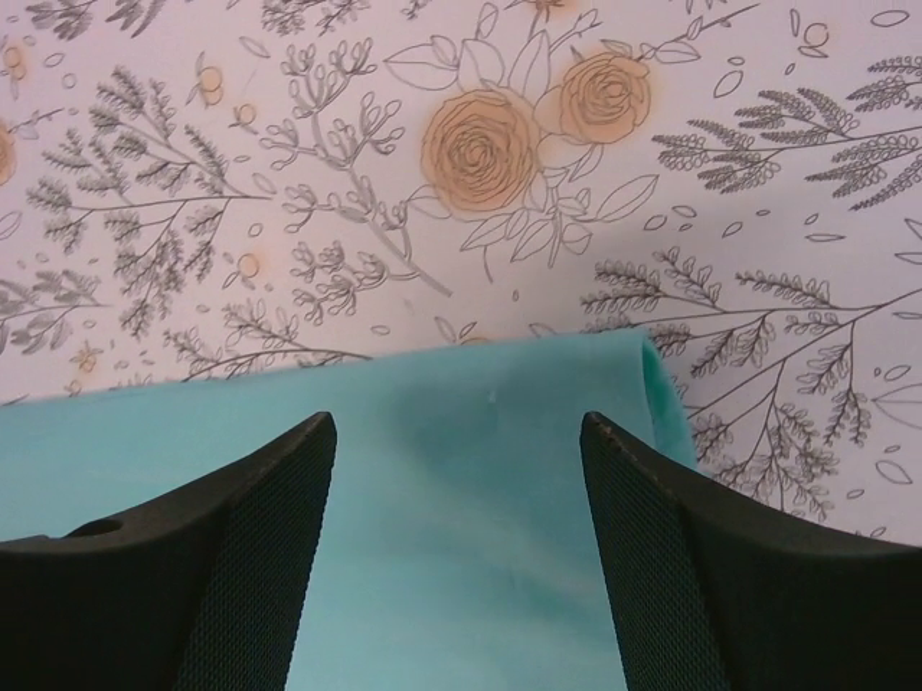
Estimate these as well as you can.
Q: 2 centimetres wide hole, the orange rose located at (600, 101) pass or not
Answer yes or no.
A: no
